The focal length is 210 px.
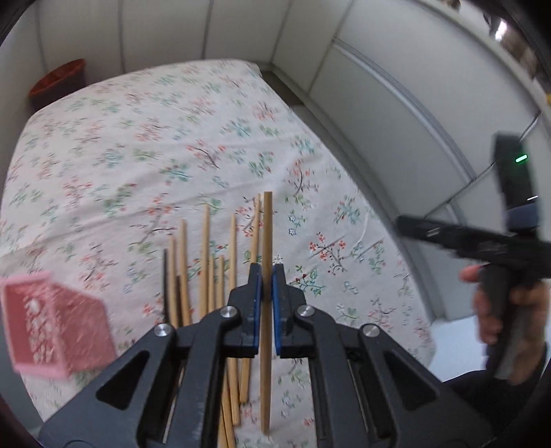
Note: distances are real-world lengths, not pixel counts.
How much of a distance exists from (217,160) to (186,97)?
0.169 m

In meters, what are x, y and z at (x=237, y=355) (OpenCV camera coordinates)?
(-0.010, 0.050, 0.065)

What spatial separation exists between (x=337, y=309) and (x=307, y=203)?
0.468 feet

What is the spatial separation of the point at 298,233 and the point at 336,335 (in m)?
0.193

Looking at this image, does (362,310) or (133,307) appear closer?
(133,307)

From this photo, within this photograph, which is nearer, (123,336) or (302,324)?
(302,324)

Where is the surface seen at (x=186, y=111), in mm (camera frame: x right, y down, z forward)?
(-134, -179, 309)

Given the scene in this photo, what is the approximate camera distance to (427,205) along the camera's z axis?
21.70 inches

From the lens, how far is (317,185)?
0.982 ft

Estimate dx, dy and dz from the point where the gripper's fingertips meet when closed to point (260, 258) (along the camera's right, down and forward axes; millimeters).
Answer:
(-6, 11, 99)

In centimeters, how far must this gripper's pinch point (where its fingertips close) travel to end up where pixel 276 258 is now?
10.6

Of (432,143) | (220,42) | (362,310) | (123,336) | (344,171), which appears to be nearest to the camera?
(123,336)

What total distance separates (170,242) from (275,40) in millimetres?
1181

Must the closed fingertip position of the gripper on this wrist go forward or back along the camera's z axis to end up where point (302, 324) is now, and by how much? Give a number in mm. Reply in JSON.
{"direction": "back", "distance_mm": 56}

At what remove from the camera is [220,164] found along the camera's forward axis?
0.907 ft

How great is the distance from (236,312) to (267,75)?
128.4 cm

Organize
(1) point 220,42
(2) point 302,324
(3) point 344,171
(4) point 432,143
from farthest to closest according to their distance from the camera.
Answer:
(1) point 220,42 → (4) point 432,143 → (3) point 344,171 → (2) point 302,324

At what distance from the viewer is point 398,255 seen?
0.281 m

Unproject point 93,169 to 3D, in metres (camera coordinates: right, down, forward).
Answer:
(-0.243, -0.067, 0.220)

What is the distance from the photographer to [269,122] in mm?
341

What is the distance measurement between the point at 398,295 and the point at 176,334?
0.294 meters

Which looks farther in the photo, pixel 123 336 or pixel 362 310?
pixel 362 310

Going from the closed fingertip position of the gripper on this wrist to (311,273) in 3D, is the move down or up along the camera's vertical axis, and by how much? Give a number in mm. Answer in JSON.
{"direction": "down", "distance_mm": 30}

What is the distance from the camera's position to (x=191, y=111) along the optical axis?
12.22 inches

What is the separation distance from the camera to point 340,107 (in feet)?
2.431

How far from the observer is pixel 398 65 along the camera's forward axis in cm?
44.4

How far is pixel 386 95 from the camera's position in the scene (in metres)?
0.539
